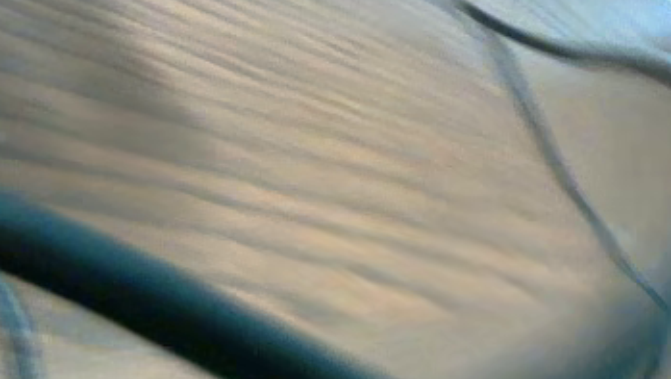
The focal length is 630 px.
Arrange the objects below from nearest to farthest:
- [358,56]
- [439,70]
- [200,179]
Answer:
[200,179]
[358,56]
[439,70]

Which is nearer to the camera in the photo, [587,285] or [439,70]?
[439,70]

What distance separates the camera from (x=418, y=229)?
0.989ft

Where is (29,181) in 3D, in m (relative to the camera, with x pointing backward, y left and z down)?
(-0.162, 0.082, -0.002)

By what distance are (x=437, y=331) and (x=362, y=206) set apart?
3.02 inches

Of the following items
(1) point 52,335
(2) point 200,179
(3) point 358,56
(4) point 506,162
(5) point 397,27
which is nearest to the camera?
(1) point 52,335

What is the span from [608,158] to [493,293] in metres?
0.259

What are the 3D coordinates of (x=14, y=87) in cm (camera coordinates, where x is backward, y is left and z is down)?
(-16.3, 8.6, -2.7)

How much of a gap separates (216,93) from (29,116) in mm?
68

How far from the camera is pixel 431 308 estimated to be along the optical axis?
299mm

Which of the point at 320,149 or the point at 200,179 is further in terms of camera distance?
the point at 320,149

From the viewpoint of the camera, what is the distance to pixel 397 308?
279 millimetres

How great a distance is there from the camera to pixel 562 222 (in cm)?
44.2

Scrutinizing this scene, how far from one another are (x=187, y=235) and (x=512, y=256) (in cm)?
23.5

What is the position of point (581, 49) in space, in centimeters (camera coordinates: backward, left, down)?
(-53.8, -20.7, -11.8)

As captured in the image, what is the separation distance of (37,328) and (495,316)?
0.253 metres

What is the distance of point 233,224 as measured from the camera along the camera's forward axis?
214mm

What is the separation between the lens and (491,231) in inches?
14.13

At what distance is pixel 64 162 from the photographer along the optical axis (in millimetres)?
170

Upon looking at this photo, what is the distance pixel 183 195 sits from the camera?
0.199 metres

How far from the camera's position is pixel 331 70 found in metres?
0.271

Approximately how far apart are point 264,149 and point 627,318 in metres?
0.410

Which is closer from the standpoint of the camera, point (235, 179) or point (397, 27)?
point (235, 179)
